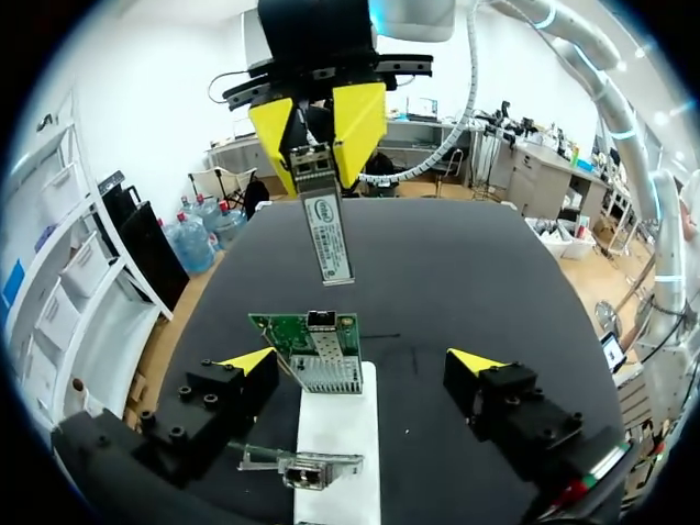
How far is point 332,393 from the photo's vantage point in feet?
0.639

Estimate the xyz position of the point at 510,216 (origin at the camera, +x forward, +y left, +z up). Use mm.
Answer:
(464, -394, 116)

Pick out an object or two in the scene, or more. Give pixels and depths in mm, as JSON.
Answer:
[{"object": "optical module", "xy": [329, 232], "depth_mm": 97}, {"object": "white stand", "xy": [341, 433], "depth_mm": 183}, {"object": "network port", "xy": [322, 320], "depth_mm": 121}, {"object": "green card", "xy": [286, 334], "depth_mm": 138}]

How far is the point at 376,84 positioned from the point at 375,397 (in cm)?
26.2

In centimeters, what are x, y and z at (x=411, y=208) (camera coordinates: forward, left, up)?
(50.3, -13.9, 12.4)

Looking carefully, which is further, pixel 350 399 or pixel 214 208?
pixel 214 208

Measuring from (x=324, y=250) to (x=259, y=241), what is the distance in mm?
394

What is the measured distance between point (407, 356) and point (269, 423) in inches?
6.98

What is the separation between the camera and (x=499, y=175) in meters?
1.748

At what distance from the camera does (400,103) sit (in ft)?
6.988

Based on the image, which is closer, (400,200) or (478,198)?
(400,200)

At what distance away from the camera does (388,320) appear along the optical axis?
0.960ft

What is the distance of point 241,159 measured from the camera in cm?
270.0

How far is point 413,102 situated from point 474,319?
2.513 meters

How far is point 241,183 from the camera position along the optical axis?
6.043ft

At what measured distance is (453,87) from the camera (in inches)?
74.23

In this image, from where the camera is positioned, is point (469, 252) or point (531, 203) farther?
point (531, 203)

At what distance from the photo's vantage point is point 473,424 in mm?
64
